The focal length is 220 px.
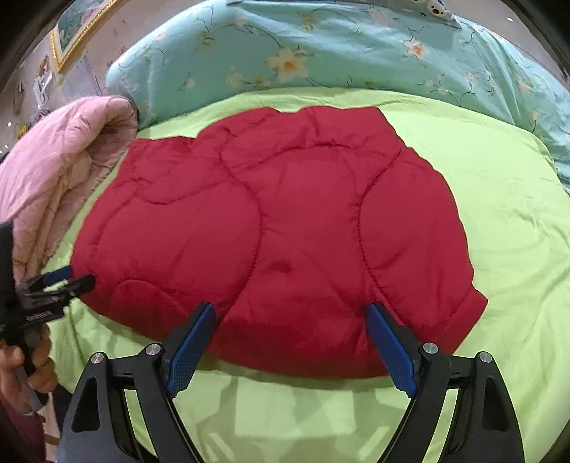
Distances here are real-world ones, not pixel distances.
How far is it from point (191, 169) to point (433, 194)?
20.9 cm

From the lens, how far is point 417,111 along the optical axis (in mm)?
356

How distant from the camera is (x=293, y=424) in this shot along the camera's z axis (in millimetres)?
115

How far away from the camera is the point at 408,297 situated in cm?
10.2

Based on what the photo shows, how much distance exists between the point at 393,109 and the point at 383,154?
0.335 m

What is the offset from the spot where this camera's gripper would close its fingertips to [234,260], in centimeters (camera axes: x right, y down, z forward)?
(-3.3, -2.7, -0.2)

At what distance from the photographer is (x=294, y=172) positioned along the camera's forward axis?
15.4cm

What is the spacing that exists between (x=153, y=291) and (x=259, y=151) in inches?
5.79

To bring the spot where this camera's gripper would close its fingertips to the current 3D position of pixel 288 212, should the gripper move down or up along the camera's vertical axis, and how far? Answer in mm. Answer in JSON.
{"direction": "up", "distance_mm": 56}

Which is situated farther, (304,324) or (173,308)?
(173,308)

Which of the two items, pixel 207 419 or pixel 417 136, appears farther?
pixel 417 136

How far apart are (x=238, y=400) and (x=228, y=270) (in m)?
0.105

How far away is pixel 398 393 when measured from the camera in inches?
4.43

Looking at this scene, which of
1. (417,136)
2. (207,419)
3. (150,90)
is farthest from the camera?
(150,90)

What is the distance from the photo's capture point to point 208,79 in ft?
1.402

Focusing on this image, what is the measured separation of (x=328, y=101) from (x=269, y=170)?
390 millimetres

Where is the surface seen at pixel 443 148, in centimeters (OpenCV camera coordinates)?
(26.0, -16.1, 27.6)

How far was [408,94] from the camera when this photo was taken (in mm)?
365

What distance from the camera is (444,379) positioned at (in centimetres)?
4.8

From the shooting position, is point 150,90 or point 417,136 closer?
point 417,136

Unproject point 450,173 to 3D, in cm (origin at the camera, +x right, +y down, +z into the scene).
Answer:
(23.0, -10.2, 23.9)

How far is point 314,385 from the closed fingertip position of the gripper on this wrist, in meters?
0.066

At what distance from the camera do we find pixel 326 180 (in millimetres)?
146

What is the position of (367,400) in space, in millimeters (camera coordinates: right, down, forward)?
(54, 107, 116)

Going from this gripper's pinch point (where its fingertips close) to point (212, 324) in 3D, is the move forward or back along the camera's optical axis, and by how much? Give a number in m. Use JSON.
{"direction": "back", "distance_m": 0.024}

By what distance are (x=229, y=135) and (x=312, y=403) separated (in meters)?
0.281

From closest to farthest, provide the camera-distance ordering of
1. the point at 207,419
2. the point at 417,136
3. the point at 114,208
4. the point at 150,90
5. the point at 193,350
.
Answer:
the point at 193,350 → the point at 207,419 → the point at 114,208 → the point at 417,136 → the point at 150,90
